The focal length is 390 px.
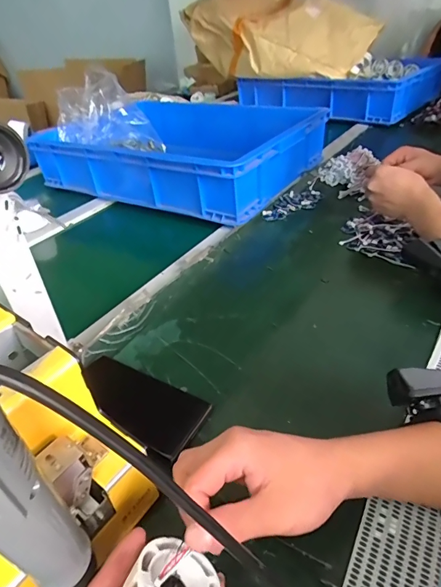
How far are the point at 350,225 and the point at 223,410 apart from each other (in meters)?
0.45

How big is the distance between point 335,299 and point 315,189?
36.8cm

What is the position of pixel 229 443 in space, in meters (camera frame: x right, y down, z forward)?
(0.006, 0.103, 0.270)

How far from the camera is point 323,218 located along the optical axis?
756 millimetres

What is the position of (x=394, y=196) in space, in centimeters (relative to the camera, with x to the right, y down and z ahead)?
(27.1, -15.1, 61.4)

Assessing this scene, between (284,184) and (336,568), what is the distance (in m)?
0.72

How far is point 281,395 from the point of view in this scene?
43.0 centimetres

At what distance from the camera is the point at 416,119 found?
1184 mm

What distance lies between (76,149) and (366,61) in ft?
3.78

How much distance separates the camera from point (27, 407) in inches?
10.60

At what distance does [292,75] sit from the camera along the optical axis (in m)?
1.35

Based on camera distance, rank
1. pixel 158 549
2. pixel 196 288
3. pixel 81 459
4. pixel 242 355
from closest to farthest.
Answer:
1. pixel 158 549
2. pixel 81 459
3. pixel 242 355
4. pixel 196 288

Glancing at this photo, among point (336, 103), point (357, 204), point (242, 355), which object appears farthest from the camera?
point (336, 103)

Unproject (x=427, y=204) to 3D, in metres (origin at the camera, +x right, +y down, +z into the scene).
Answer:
(0.304, -0.131, 0.579)

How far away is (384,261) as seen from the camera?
63.4 centimetres

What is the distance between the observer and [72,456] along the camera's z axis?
27.3cm

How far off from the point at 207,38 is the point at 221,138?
51.7 cm

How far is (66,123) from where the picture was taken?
38.39 inches

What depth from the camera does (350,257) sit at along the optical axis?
2.133 feet

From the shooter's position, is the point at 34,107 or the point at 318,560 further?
the point at 34,107

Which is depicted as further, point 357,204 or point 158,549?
point 357,204

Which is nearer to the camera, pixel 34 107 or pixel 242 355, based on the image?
pixel 242 355

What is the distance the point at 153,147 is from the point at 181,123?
0.557ft
